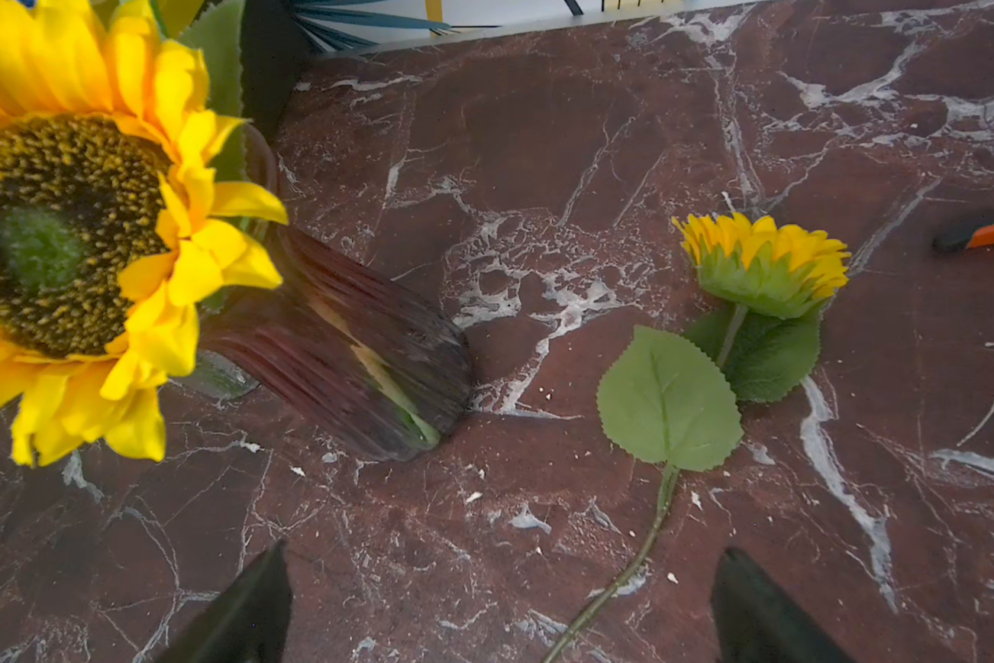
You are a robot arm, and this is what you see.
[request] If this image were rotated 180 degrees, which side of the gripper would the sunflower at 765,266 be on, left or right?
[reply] left
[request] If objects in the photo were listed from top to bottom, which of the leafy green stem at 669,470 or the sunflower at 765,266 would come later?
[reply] the leafy green stem
